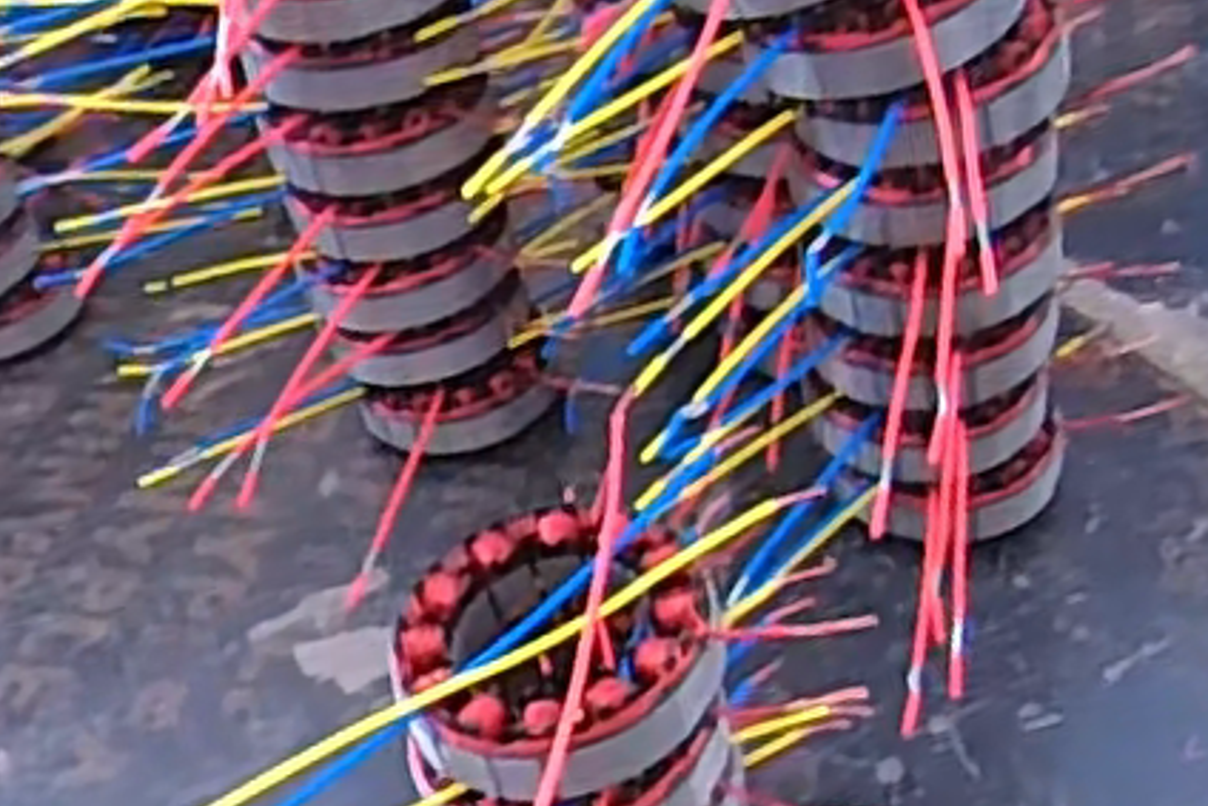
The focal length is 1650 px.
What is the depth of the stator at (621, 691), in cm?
44.4
